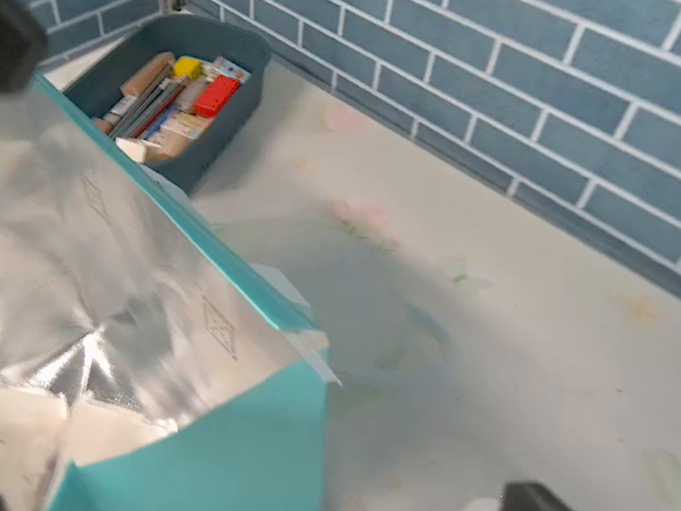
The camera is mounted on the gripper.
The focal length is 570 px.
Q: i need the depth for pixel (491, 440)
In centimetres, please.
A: Maybe 45.7 cm.
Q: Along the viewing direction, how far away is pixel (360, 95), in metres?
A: Approximately 0.724 m.
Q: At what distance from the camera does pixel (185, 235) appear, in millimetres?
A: Roughly 211 mm from the viewpoint.
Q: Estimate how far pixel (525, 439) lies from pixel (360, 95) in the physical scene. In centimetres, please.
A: Best guess: 42.1 cm.
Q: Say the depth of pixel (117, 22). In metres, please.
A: 0.769 m or so.
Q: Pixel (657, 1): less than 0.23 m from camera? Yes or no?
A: no
